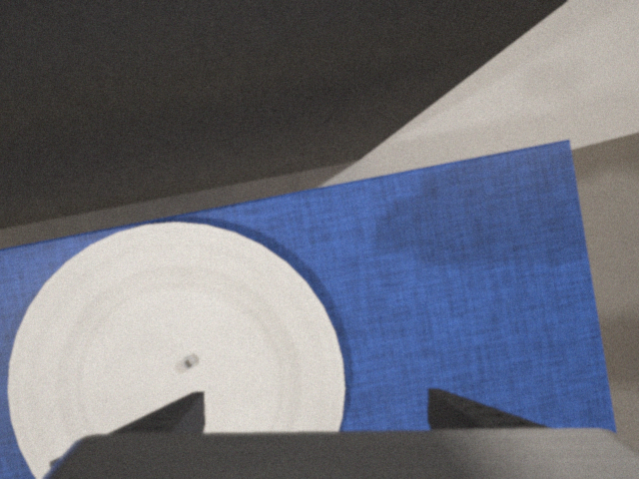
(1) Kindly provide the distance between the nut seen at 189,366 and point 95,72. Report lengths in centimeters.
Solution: 23.2 cm
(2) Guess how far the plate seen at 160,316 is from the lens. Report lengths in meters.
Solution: 0.277 m
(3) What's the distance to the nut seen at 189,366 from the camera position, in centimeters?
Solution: 27.8 cm
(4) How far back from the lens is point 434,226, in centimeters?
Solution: 30.8 cm
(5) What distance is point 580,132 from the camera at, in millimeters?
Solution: 1067 mm
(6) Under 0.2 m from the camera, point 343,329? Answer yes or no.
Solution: no
